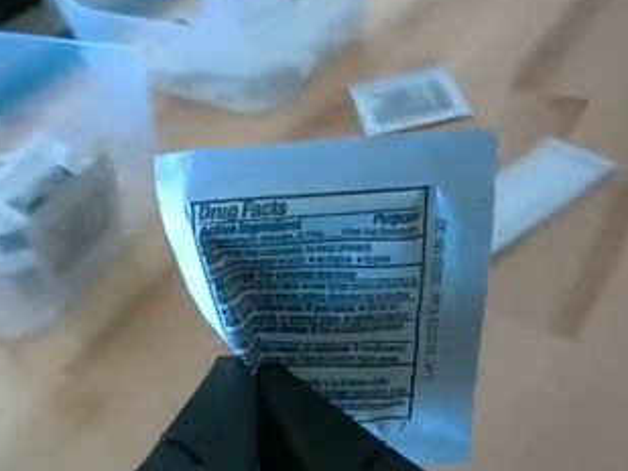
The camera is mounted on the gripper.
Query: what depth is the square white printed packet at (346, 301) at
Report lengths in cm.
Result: 10.3 centimetres or so.
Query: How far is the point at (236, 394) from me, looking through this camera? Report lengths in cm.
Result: Maybe 9.0 centimetres.
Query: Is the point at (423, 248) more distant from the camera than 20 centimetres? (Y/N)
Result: N
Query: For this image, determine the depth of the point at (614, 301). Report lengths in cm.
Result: That's 26.7 centimetres.
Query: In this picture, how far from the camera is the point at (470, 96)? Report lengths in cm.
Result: Looks like 38.6 centimetres.
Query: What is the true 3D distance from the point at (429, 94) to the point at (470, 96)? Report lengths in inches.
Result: Close to 0.8 inches.
